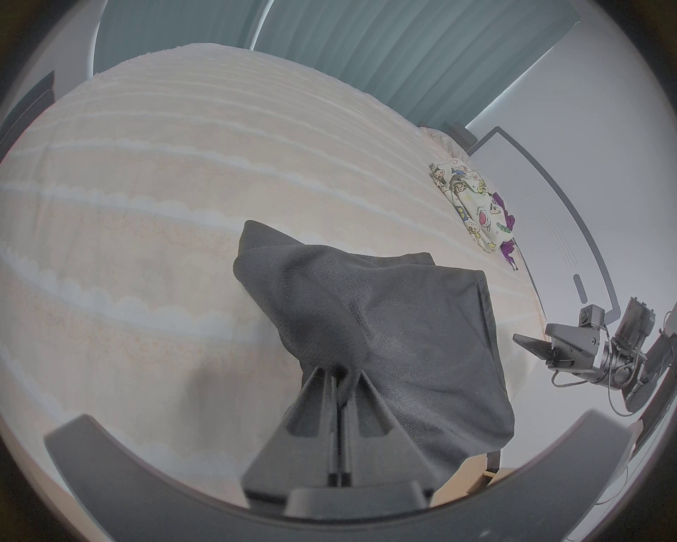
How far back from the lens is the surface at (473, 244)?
14.7 in.
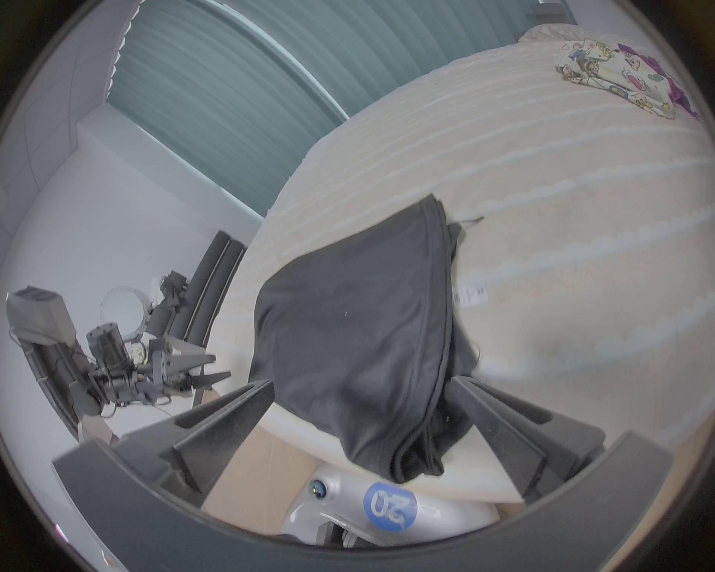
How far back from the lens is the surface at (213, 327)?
21.1 in.
